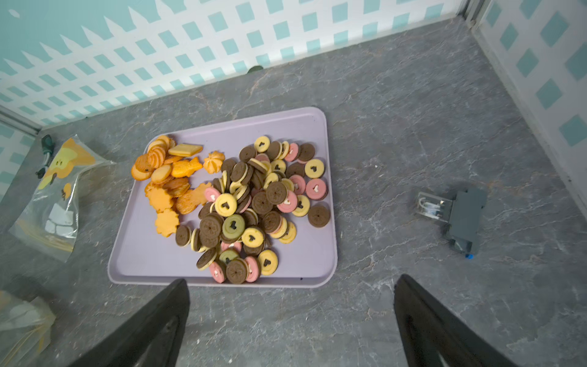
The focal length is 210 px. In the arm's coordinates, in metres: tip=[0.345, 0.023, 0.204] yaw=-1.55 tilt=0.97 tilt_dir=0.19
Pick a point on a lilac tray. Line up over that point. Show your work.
Lilac tray: pixel (147, 259)
Where the gripper would land: (327, 294)
Offset right in the image ≈ -0.295 m
Offset up in the image ≈ 0.048 m
Image right, in the arm's axes = (cos(yaw), sin(yaw)) = (cos(-1.55), sin(-1.55)) = (0.021, -1.000)
Image up, in the arm's axes = (-sin(yaw), cos(yaw)) = (1.000, 0.021)
Move = offset right × image right + offset up × image up = -0.295 × (0.021, -1.000) + 0.048 × (1.000, 0.021) = (0.042, 0.296) m
Goal = tip + move = (0.345, 0.023) + (0.042, 0.296) = (0.387, 0.319) m
Length of the move = √(0.042² + 0.296²) = 0.299 m
Lined up to begin with (within 0.02 m)? 0.299 ≥ 0.02, so no
